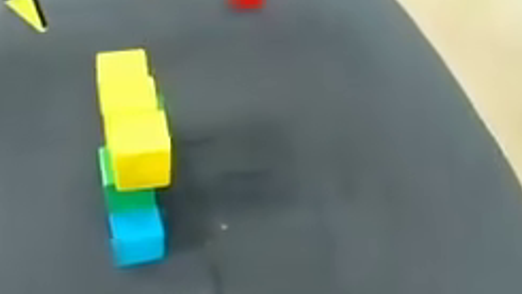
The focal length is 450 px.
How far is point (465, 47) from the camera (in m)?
1.859
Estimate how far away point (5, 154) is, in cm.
32.1
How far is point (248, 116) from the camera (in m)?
0.377
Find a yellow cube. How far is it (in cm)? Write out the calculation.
Pixel: (135, 135)
Edges: (135, 114), (143, 188)
Size in the image = √((143 − 135)² + (188 − 114)²) = 74 px
Real size ≈ 4.0 cm
Distance = focal length × real size / size in the image = 450 × 4.0 / 74 = 24.3 cm
